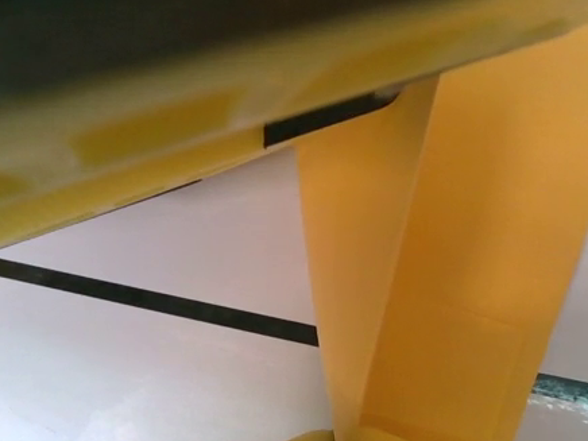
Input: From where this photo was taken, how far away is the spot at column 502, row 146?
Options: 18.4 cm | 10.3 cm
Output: 10.3 cm
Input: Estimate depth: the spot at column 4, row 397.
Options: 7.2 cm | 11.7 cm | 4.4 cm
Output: 11.7 cm
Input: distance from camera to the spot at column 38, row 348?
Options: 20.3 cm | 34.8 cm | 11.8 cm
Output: 11.8 cm
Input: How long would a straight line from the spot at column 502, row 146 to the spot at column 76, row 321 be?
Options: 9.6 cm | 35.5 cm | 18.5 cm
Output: 9.6 cm
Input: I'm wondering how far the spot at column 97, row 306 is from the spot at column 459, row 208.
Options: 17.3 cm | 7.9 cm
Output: 7.9 cm
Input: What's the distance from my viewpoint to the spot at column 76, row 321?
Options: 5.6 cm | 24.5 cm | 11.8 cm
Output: 11.8 cm
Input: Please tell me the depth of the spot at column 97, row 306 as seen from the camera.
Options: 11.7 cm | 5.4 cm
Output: 11.7 cm
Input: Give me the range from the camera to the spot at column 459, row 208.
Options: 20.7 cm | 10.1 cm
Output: 10.1 cm
